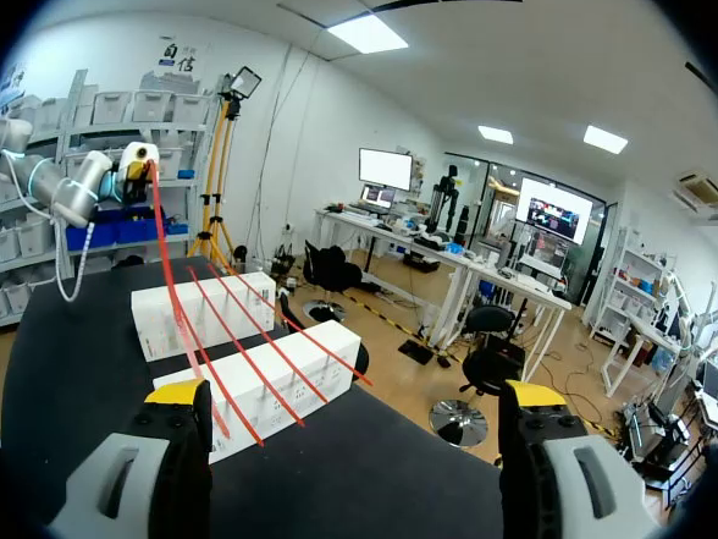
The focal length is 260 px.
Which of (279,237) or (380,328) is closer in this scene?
(380,328)

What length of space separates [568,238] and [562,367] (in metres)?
1.346

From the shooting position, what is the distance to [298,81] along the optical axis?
91.66 inches

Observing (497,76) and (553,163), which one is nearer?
(497,76)

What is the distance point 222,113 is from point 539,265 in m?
2.662

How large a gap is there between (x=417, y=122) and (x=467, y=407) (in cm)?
479.5

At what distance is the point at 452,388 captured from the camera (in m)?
1.520

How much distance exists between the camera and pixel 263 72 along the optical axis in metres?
1.954

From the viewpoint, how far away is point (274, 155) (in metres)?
2.530

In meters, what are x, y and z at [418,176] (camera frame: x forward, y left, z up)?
(4.951, -1.214, 1.902)

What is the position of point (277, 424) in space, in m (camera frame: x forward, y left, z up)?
(0.280, 0.105, -0.202)

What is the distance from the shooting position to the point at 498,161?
4.696 meters

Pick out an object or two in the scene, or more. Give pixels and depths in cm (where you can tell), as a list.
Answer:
- tape strands (244, 352)
- blocks (279, 363): 27.6 cm

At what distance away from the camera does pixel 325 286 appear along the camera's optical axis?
6.300 feet

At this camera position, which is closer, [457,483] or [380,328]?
[457,483]

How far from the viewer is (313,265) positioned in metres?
1.856

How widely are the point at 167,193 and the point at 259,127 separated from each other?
1158 mm

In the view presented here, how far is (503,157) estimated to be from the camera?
461.2 centimetres
